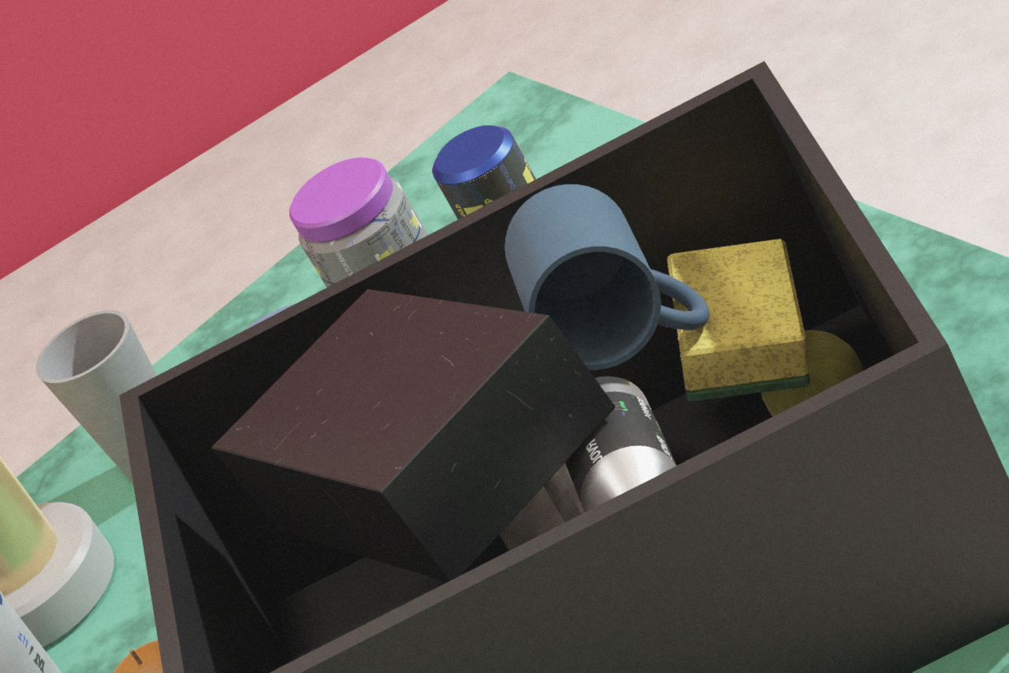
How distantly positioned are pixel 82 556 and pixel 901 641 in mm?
565

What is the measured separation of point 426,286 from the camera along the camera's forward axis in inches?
60.33

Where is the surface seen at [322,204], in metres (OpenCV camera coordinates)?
(-0.112, -0.081, 1.708)

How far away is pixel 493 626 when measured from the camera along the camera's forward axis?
4.247 ft

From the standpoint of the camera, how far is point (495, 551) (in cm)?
157.0

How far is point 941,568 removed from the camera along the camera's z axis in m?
1.33

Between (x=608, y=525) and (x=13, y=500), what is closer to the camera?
(x=608, y=525)

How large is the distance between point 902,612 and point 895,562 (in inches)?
1.24

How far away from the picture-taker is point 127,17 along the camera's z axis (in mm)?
3955

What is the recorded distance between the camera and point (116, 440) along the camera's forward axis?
174.7cm

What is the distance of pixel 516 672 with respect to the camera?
4.304 ft

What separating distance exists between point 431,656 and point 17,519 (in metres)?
0.46

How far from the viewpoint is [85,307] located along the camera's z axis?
12.767 ft

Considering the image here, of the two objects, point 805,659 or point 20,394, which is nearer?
point 805,659

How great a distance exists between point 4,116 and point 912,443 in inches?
111.69

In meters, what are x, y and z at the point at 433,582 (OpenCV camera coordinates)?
(-0.040, 0.139, 1.573)

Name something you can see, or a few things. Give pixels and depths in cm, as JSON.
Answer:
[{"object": "sponge", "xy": [742, 321], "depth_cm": 146.6}]

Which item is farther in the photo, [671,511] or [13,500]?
[13,500]
